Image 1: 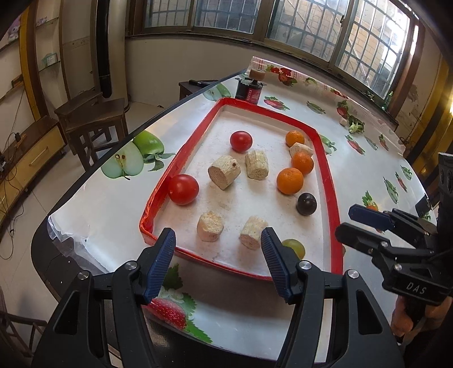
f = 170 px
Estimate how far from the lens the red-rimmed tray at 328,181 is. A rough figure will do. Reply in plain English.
From the viewpoint of this photo, the red-rimmed tray at 328,181 is 22 cm away.
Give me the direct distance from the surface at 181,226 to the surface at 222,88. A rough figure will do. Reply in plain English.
A string stretched from the surface at 181,226 to the surface at 222,88 would measure 35 cm.
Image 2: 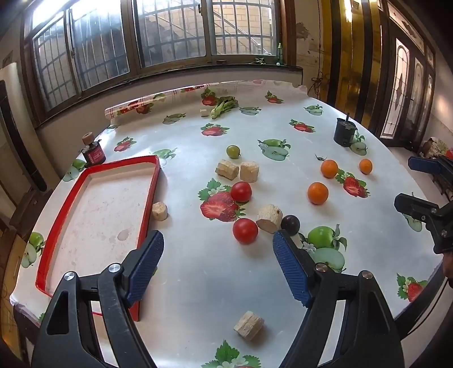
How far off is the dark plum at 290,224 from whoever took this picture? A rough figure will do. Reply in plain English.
From the viewpoint of this photo, the dark plum at 290,224 is 21 cm away.
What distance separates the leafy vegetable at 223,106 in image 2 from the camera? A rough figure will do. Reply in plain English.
The distance between the lens and the leafy vegetable at 223,106 in image 2 is 55 cm.
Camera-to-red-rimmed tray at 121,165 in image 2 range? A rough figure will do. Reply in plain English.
The z-distance from the camera to the red-rimmed tray at 121,165 in image 2 is 34 cm.
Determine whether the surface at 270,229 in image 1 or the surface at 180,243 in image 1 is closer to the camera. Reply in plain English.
Between the surface at 270,229 in image 1 and the surface at 180,243 in image 1, the lens is nearest to the surface at 270,229 in image 1.
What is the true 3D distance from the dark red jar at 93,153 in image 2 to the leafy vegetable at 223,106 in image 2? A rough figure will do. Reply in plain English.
The direct distance between the dark red jar at 93,153 in image 2 and the leafy vegetable at 223,106 in image 2 works out to 43 cm.
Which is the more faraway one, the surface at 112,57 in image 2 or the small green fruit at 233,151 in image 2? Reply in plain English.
Measured from the camera, the farther of the surface at 112,57 in image 2 and the small green fruit at 233,151 in image 2 is the surface at 112,57 in image 2.
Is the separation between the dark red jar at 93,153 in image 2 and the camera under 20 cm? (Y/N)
N
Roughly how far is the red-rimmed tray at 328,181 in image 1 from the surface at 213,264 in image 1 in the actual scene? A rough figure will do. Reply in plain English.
The straight-line distance between the red-rimmed tray at 328,181 in image 1 and the surface at 213,264 in image 1 is 20 cm.
